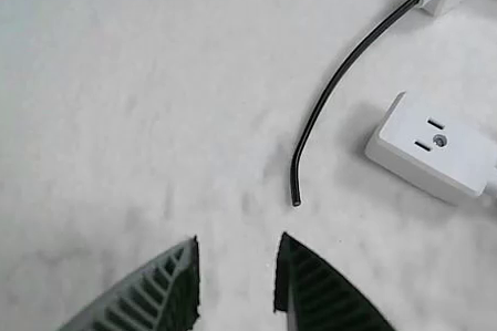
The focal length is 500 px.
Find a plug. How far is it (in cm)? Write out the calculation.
Pixel: (418, 143)
Opposite edges: (422, 188), (460, 123)
Apparent size = √((460 − 422)² + (188 − 123)²) = 75 px
Real size ≈ 3.2 cm
Distance = focal length × real size ÷ apparent size = 500 × 3.2 ÷ 75 = 21.3 cm
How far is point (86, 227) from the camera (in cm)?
22.6
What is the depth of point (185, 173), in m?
0.23
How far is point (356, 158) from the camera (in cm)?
23.1
